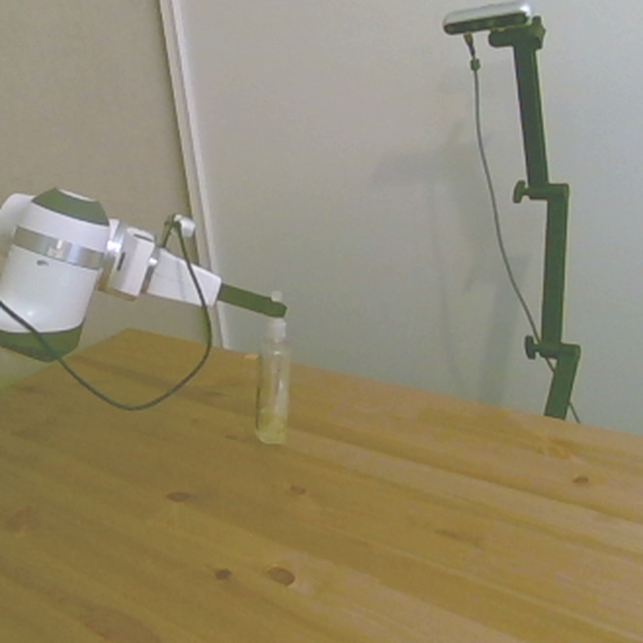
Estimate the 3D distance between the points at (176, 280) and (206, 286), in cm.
3.2
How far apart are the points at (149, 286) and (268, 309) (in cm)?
17.0
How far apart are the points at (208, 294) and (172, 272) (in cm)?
4.5
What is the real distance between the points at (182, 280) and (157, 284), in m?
0.028
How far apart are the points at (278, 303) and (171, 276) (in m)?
0.168
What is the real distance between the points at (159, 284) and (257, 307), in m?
0.150
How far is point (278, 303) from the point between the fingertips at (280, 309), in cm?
1.3
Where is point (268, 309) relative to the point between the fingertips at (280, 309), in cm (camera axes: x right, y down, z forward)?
-1.5, -0.1, -1.3
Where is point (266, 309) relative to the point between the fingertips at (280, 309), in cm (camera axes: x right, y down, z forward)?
-1.7, -0.1, -1.4
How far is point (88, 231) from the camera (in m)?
0.784
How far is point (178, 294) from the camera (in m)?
0.831
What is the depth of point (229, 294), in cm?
91.9
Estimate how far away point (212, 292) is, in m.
0.838
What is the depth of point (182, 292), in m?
0.831
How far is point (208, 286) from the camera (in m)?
0.834
